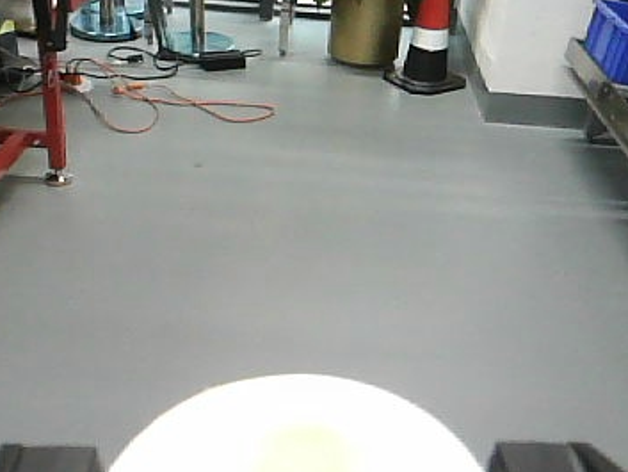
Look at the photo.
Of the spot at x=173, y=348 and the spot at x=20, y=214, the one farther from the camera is the spot at x=20, y=214.
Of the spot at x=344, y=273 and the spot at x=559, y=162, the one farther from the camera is the spot at x=559, y=162.
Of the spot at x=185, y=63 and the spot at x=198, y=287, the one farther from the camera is the spot at x=185, y=63.
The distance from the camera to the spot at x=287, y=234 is 230 cm.
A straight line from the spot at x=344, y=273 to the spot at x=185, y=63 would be 146 cm long.
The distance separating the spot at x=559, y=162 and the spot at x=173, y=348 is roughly 146 cm.
